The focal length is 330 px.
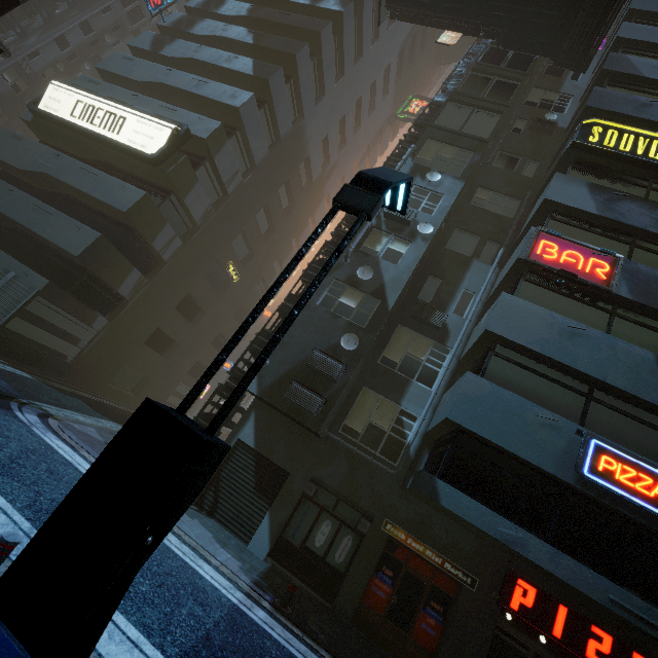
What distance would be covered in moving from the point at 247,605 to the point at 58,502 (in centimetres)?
458

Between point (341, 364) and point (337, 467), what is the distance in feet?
11.7

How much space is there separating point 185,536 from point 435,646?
7.61m

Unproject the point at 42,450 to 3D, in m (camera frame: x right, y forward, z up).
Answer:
(-7.21, 8.28, -3.07)

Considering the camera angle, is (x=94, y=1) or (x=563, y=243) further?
(x=94, y=1)

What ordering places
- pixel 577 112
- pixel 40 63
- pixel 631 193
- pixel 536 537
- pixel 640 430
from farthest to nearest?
pixel 40 63 > pixel 577 112 > pixel 631 193 > pixel 640 430 > pixel 536 537

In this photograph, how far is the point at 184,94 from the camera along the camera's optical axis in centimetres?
2034

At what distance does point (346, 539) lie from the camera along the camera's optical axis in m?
10.6

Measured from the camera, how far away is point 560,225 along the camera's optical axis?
11727 mm

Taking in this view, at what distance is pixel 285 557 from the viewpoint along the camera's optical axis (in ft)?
34.5

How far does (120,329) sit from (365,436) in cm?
1530

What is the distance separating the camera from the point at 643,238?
11.2 meters

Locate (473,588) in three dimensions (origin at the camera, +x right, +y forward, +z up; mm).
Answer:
(4181, 9523, -7515)

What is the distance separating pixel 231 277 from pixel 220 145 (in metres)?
9.24

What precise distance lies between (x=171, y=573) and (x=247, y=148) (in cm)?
2231

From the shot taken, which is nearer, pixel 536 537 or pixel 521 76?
pixel 536 537

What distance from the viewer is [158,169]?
17.0 m

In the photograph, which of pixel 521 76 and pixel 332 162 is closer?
pixel 521 76

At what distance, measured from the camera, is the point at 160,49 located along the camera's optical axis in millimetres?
22344

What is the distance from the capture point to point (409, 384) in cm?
1230

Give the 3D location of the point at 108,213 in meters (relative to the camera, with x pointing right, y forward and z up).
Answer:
(-11.70, 17.45, 6.14)

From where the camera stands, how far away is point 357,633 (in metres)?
9.36

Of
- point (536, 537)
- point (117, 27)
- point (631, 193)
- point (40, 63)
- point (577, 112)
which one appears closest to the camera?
point (536, 537)
